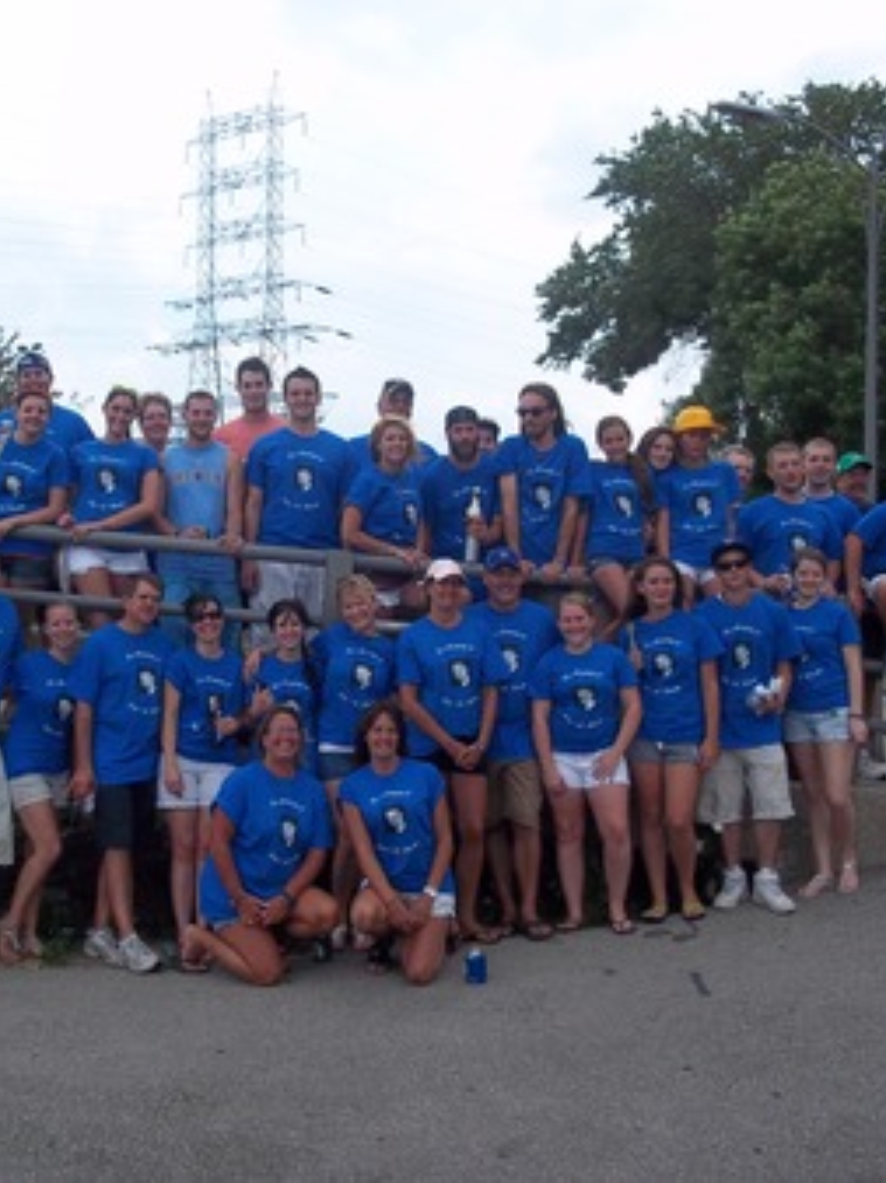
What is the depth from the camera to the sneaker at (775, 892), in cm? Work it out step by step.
Edge pixels: (760, 868), (787, 914)
True size parallel to the image plane: about 25.6 cm
Size in the image = sqrt((787 - 760)^2 + (914 - 868)^2) = 53 px
Focal length: about 1640 px
Depth = focal length * true size / size in the image = 1640 * 25.6 / 53 = 792.2 cm
